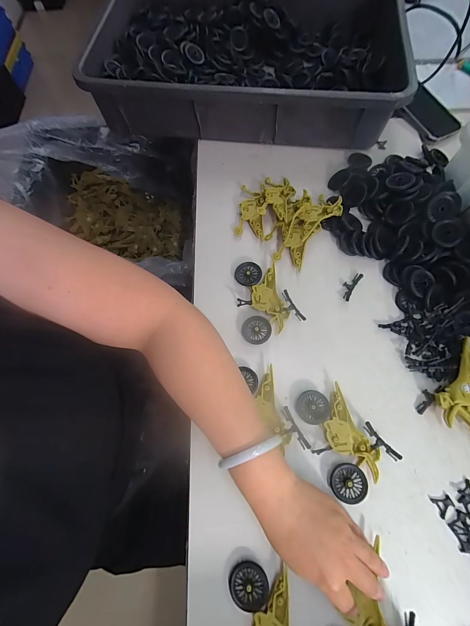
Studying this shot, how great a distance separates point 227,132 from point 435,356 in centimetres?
46.4

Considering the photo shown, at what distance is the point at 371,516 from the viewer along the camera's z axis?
1.030 feet

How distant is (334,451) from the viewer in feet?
1.067

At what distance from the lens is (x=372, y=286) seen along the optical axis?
39.6 cm

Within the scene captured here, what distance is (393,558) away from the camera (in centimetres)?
29.8

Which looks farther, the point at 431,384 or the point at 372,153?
the point at 372,153

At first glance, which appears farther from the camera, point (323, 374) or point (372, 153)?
point (372, 153)

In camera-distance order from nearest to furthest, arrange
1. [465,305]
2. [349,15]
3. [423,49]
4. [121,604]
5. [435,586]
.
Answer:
[435,586], [465,305], [349,15], [423,49], [121,604]

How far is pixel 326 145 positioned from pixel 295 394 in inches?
16.25

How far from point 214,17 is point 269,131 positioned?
262 mm

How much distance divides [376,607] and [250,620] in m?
0.123

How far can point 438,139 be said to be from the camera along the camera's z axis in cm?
47.6

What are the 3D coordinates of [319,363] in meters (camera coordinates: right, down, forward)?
(0.109, 0.063, 0.363)

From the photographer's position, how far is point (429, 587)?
0.290 metres

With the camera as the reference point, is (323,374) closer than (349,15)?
Yes

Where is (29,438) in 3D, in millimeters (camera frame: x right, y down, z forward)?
(-205, 124, 280)

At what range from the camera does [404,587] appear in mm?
290

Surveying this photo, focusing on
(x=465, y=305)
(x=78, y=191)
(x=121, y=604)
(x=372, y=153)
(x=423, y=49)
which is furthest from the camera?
(x=121, y=604)

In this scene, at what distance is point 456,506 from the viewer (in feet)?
1.022

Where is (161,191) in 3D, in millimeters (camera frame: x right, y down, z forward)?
(-222, -367, 820)

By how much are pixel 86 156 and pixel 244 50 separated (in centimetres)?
42.5

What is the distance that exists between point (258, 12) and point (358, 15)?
19.1 cm

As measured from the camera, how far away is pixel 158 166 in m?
0.729
